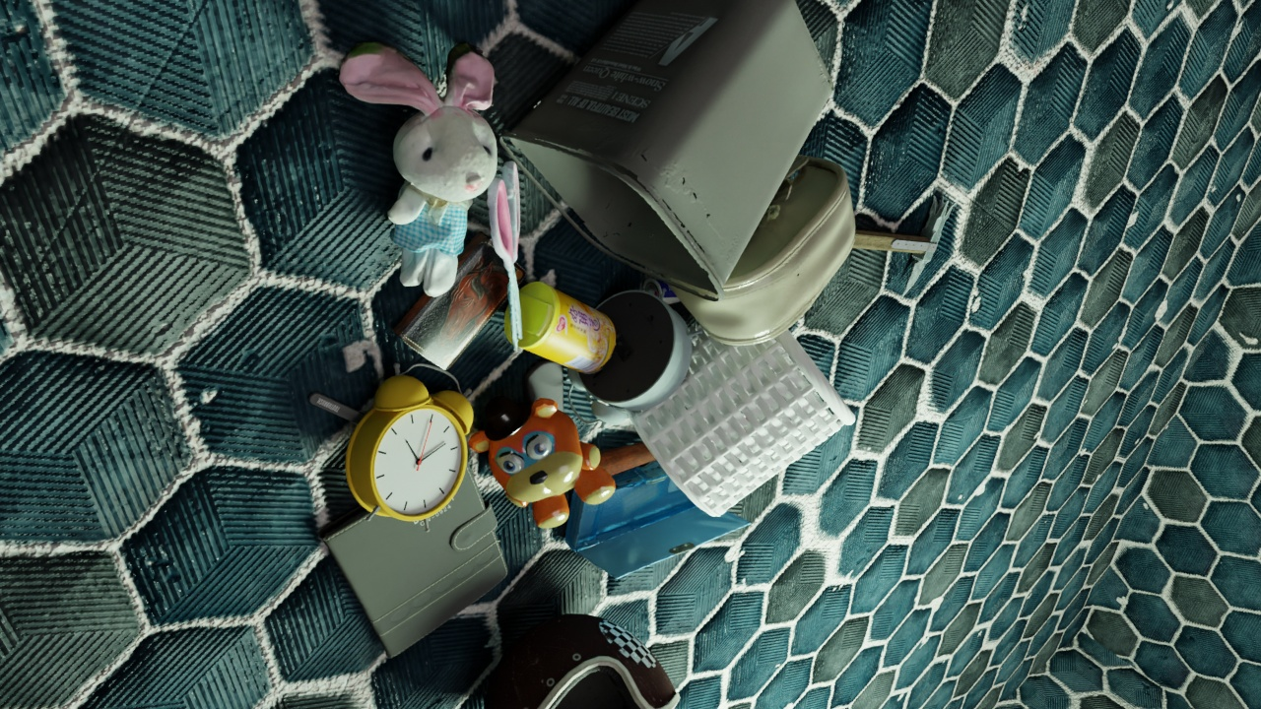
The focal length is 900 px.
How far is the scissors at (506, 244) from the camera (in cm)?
82.4
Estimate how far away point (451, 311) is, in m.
0.83
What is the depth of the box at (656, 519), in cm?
112.9
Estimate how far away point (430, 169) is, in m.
0.67
